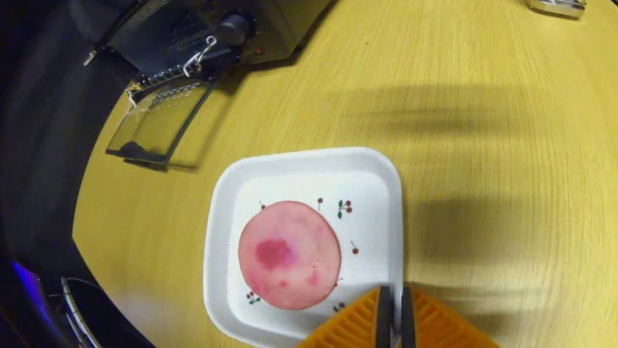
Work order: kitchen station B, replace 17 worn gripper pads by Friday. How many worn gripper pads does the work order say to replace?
17 pads

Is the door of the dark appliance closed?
No, it's open.

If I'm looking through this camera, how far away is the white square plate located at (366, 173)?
18.3 cm.

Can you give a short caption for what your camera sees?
Pink slice on a white dish beside an open toaster oven

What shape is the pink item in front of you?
It is round and flat, like a disc.

